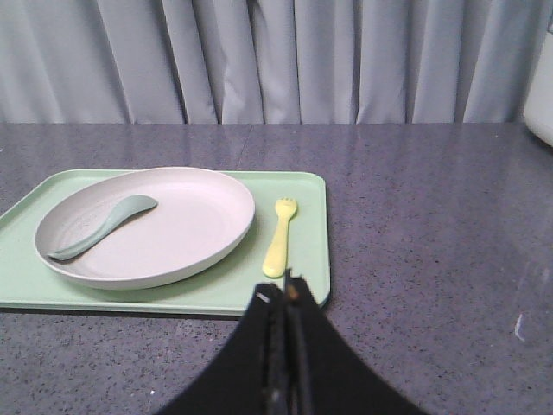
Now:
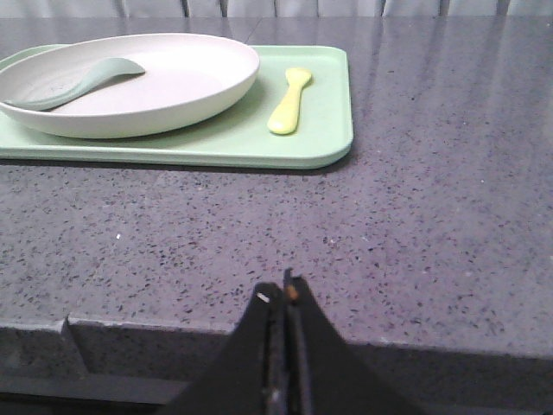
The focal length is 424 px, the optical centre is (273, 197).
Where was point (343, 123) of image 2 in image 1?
[323, 263]
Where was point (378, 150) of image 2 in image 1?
[351, 294]
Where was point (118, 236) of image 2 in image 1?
[152, 392]
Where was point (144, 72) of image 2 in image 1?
[158, 204]
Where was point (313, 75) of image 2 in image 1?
[297, 205]
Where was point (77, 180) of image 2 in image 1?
[112, 331]
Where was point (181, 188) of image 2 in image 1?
[196, 338]
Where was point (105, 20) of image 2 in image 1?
[113, 127]
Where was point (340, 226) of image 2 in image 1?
hidden
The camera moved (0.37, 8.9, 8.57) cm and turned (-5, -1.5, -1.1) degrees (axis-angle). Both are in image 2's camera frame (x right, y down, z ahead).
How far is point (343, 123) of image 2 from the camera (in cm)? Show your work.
Match in image 1: (323, 263)
Lens distortion: small
Corrected for the turn = (323, 263) rotated by (5, 1.5, 1.1) degrees = (333, 227)
Parallax in y = 227 − 123 = 104 px
Pixels from centre = 227 − 197 = 30 px
Depth = (focal length × move down − pixels from centre × move ahead) / parallax = (424 × 8.9 − 30 × 8.57) / 104 = (3773.6 − 257.1) / 104 = 3516.5 / 104 = 33.8 cm
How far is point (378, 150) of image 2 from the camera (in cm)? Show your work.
Match in image 1: (351, 294)
Lens distortion: small
Corrected for the turn = (351, 294) rotated by (5, 1.5, 1.1) degrees = (360, 258)
Parallax in y = 258 − 150 = 108 px
Pixels from centre = 258 − 197 = 61 px
Depth = (focal length × move down − pixels from centre × move ahead) / parallax = (424 × 8.9 − 61 × 8.57) / 108 = (3773.6 − 522.77) / 108 = 3250.83 / 108 = 30.1 cm
